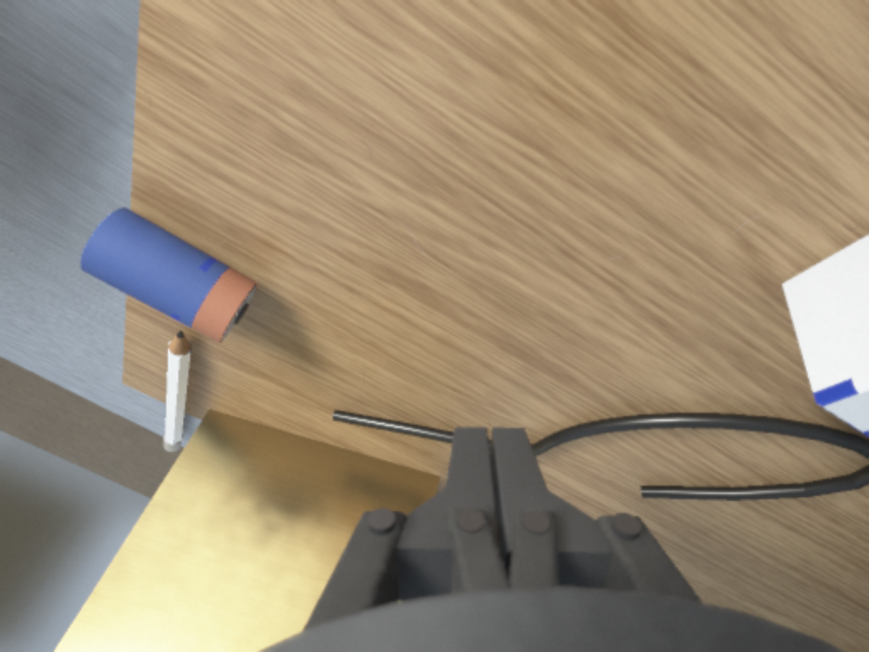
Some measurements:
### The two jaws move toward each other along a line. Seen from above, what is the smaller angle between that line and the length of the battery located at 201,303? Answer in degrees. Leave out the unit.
32

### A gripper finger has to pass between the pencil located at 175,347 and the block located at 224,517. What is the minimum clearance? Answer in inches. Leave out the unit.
0.5

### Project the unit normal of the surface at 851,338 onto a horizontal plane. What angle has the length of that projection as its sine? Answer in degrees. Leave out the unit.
90

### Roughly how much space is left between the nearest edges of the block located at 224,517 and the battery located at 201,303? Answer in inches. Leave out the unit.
4.1

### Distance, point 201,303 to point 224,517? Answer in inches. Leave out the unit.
5.2

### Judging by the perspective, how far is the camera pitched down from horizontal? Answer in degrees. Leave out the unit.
40

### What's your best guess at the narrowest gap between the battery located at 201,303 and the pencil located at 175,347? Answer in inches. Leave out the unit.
1.4

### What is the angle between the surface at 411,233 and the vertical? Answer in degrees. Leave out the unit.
90

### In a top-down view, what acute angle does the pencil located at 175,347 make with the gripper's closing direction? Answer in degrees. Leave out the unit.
64

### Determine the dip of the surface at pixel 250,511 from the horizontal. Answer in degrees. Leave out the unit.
90

